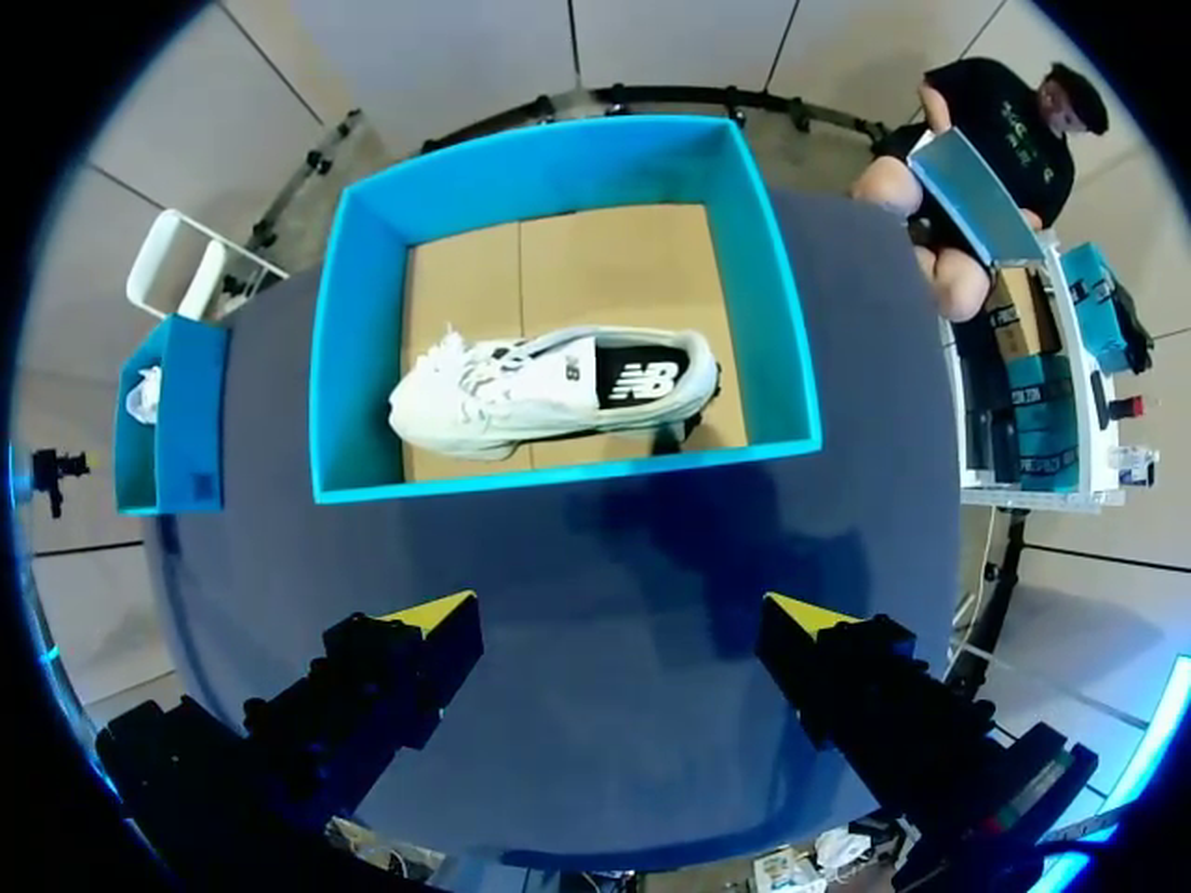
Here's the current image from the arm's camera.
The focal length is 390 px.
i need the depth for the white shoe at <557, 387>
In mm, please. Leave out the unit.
268
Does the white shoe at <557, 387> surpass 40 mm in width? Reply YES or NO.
YES.
